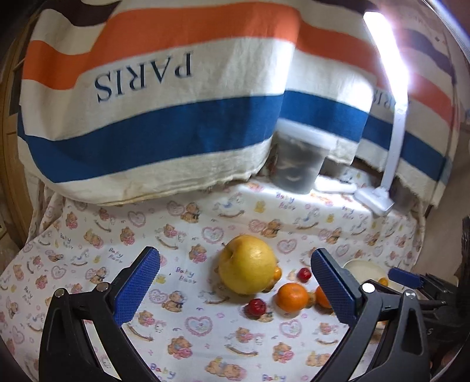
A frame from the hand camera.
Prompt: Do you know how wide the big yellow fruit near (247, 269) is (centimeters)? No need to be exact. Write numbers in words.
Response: nine centimetres

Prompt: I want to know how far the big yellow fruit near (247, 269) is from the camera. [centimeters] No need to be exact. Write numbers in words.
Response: twenty-two centimetres

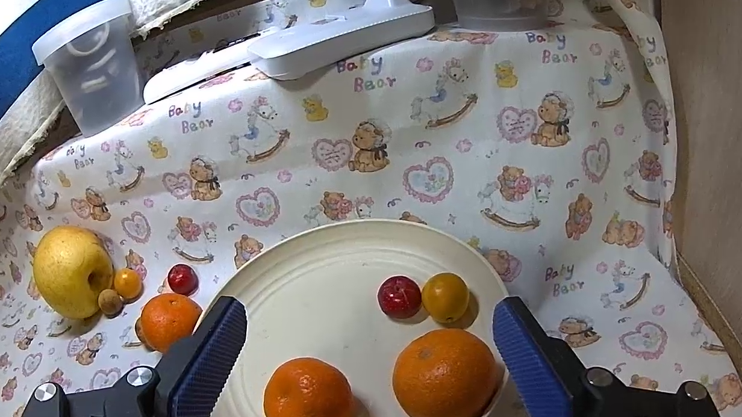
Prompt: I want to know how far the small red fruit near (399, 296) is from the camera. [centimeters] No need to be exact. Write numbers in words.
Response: twenty-two centimetres

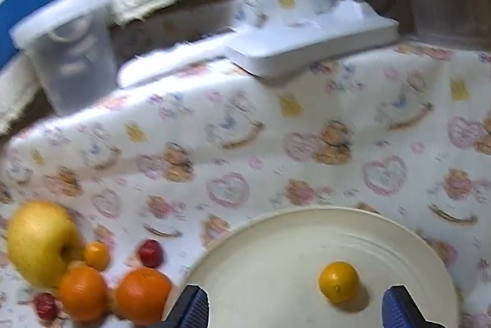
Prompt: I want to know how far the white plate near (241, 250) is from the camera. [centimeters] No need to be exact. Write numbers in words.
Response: twenty-eight centimetres

